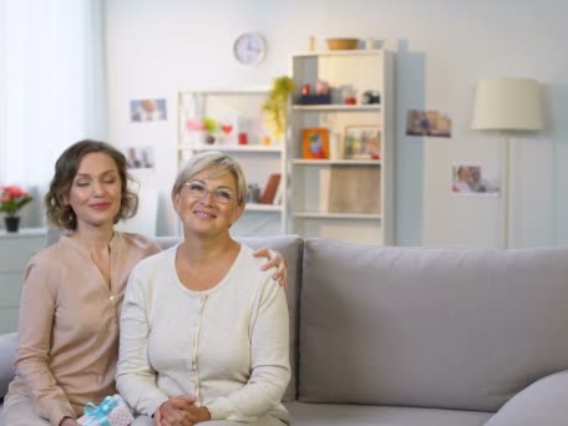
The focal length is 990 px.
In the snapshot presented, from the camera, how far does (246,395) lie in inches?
89.7

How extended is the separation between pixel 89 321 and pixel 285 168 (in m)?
3.65

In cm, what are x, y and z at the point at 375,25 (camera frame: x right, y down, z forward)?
(58, -118, 626)

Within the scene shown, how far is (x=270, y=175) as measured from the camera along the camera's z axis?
255 inches

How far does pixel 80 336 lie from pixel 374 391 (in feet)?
2.66

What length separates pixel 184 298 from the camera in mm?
2388

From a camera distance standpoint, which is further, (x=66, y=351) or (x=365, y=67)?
(x=365, y=67)

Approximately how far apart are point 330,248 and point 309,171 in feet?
11.6

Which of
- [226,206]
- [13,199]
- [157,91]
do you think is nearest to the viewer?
[226,206]

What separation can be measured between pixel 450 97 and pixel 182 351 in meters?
4.14

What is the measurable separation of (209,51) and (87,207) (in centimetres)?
423

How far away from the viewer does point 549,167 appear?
5.99 metres

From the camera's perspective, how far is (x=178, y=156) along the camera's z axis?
6405 millimetres

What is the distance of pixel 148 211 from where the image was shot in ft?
21.8

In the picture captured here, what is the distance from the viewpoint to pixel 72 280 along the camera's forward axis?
2555mm

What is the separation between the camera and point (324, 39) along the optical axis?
6.39 m

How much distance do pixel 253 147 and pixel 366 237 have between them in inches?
36.2

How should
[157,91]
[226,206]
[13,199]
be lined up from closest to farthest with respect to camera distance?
[226,206] → [13,199] → [157,91]

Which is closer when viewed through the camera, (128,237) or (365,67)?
(128,237)

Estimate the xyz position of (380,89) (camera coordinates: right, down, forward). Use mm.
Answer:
(586, -752, 6025)

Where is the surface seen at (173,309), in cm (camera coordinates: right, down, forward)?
(-27, 23, 239)

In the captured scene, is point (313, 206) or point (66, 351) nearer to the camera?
point (66, 351)

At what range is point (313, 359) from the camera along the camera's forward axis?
2787 millimetres
